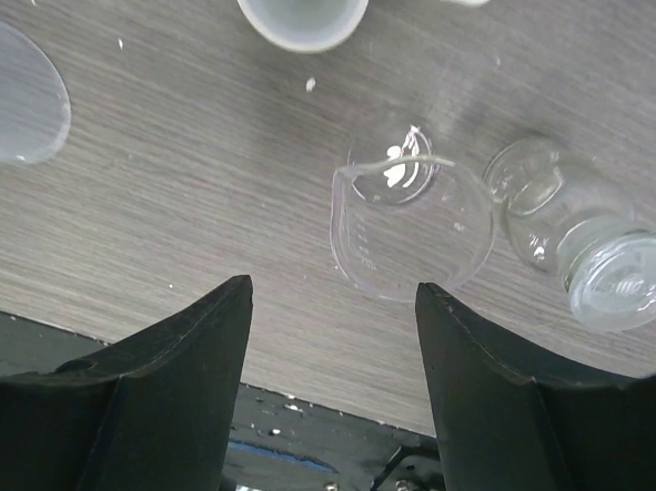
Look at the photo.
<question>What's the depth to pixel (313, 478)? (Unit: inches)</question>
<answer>Approximately 13.2 in.</answer>
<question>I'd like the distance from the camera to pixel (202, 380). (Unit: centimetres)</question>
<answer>It's 10.0 cm away.</answer>
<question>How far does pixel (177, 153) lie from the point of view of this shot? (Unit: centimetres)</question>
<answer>The camera is 20.6 cm from pixel (177, 153).</answer>
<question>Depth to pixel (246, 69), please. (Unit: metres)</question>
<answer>Roughly 0.186 m.</answer>
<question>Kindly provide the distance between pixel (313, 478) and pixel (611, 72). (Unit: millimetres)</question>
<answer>That's roughly 327 mm.</answer>
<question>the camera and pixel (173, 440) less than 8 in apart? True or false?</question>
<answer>True</answer>
